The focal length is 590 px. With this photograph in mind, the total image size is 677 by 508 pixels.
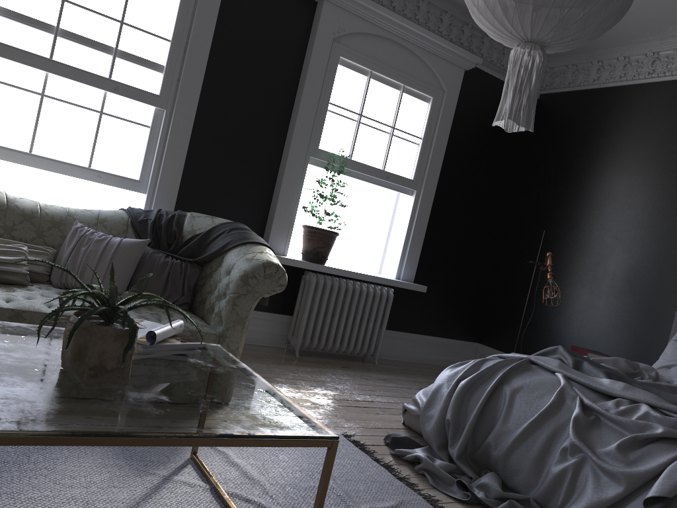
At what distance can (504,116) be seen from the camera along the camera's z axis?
2643 millimetres

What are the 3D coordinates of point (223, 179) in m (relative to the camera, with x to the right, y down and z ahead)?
(-1.04, -0.78, 5.33)

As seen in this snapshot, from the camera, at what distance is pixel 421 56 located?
6.10 meters

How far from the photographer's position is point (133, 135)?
4.84 meters

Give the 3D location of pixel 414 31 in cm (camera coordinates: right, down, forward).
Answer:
(77, -236, 591)

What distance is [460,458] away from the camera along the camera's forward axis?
3.41 meters

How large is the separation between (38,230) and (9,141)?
90 cm

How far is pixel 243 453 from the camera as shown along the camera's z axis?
2995 mm

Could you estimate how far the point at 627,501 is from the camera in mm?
2725

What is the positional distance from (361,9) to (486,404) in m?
3.90

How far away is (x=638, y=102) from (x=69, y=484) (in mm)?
6275

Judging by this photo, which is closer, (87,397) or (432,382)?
(87,397)

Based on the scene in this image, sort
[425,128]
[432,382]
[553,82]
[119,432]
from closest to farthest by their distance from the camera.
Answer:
[119,432] < [432,382] < [425,128] < [553,82]

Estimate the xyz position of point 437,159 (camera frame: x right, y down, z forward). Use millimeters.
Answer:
(1082, -1167, 6415)

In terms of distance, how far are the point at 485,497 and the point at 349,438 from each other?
0.90m

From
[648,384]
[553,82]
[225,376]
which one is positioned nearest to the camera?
[225,376]

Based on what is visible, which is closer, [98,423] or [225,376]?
[98,423]

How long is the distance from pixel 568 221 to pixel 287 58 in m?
3.58

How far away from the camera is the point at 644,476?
2.70 m

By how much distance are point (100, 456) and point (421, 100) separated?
4.89 meters

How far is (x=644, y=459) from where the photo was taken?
279 centimetres

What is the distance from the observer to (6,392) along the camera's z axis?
1.59 meters

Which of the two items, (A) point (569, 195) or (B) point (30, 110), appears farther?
(A) point (569, 195)
